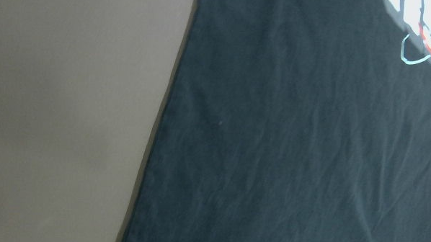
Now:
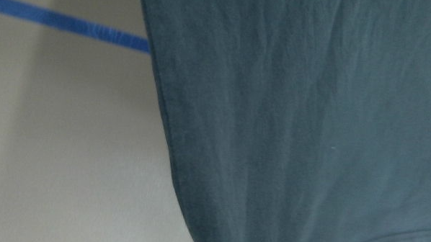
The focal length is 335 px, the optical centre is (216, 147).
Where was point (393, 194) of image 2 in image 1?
out of view
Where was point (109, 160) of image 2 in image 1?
out of view
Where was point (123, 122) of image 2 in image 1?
out of view
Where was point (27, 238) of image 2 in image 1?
out of view
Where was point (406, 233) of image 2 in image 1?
out of view
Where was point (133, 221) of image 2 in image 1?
out of view
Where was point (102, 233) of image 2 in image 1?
out of view
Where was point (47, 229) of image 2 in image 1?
out of view
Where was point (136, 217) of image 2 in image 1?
out of view
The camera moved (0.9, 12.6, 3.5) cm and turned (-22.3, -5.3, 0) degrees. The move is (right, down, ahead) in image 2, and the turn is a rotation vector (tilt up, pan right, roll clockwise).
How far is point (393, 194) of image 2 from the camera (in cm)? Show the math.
In image 1: out of view, so can't triangulate
Depth ≈ 35.6 cm
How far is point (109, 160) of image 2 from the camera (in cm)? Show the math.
In image 1: out of view, so can't triangulate
Depth ≈ 27.1 cm
